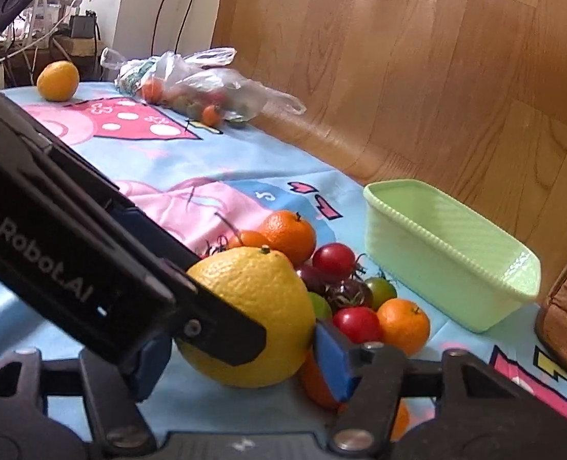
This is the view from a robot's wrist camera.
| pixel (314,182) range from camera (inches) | 17 |
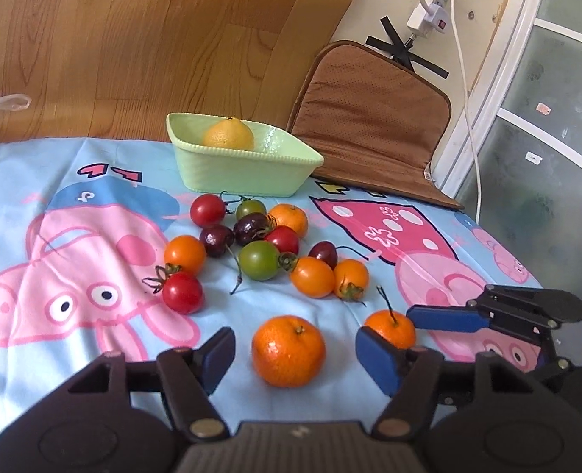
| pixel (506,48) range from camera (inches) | 20 |
